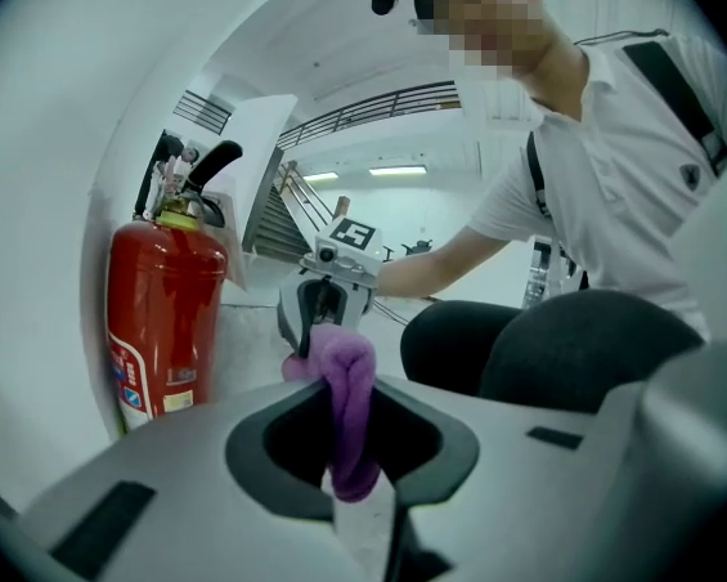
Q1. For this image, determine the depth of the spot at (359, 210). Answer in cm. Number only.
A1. 412.4

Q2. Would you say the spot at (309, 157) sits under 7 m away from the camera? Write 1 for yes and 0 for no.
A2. 1

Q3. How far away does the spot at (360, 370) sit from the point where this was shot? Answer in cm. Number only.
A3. 9.6

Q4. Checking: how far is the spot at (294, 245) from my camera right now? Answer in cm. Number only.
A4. 278.1

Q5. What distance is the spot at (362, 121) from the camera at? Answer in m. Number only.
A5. 3.090

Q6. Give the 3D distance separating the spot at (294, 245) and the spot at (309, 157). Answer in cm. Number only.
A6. 230.0

